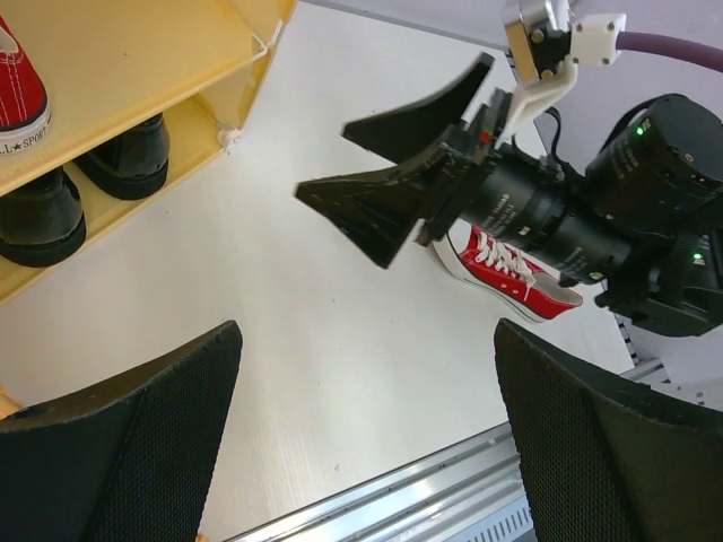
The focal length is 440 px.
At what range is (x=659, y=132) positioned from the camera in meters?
0.21

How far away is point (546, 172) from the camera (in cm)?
26.9

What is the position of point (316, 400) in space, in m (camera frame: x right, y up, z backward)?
(-0.056, -0.141, -0.490)

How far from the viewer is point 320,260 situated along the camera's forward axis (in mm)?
553

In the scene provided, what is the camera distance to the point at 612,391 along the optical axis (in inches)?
3.22

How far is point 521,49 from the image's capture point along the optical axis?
0.22 meters

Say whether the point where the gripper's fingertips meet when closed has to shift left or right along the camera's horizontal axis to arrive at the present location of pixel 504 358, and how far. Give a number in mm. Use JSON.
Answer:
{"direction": "right", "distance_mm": 42}

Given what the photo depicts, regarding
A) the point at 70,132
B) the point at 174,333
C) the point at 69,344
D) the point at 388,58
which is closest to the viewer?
the point at 70,132

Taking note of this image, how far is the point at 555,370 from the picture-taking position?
9.4cm

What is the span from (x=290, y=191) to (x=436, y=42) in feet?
1.61

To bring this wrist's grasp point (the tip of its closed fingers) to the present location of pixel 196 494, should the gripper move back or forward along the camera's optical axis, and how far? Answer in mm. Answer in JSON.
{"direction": "back", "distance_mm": 33}

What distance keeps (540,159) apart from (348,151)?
0.40m

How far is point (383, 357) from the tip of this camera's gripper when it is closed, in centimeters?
41.0

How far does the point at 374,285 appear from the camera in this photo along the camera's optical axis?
58.0 centimetres

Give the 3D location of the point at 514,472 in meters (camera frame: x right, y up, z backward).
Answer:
(0.196, -0.267, -0.587)

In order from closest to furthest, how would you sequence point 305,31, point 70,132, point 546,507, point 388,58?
point 546,507 → point 70,132 → point 305,31 → point 388,58

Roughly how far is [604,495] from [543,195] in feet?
0.74

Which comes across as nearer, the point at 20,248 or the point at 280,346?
the point at 20,248

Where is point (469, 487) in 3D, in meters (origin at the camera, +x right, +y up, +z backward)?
(0.126, -0.267, -0.547)

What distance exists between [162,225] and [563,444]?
0.47 meters

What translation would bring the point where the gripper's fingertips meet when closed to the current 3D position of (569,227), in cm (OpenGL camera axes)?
(12.5, 4.6, -12.1)

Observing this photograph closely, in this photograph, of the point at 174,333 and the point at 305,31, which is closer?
the point at 174,333

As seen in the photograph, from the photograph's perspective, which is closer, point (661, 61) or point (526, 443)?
point (526, 443)

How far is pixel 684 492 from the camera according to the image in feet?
0.18

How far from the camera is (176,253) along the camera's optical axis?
47.2 centimetres

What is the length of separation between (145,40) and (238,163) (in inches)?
7.81

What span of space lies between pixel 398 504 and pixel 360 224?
1.176 feet
